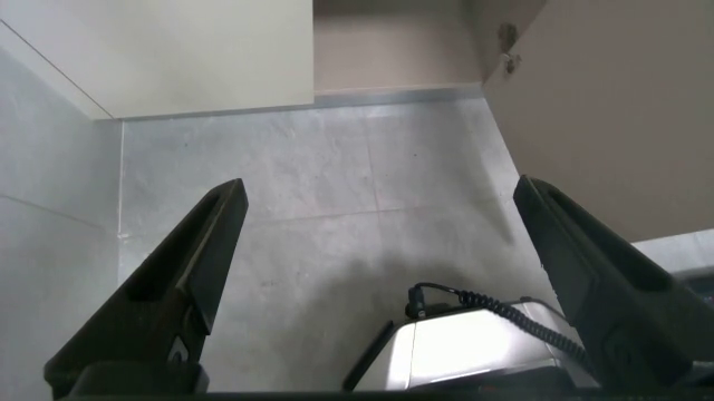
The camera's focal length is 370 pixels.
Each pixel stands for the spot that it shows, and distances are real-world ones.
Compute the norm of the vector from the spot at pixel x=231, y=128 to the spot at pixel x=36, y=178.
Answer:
Approx. 37.8 centimetres.
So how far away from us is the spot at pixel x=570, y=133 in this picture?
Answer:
Approx. 58.8 centimetres.
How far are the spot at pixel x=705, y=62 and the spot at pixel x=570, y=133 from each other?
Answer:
Approx. 20.3 centimetres.
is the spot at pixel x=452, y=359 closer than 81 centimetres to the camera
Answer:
Yes.
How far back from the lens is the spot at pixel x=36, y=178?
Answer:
Approx. 53.7 centimetres.
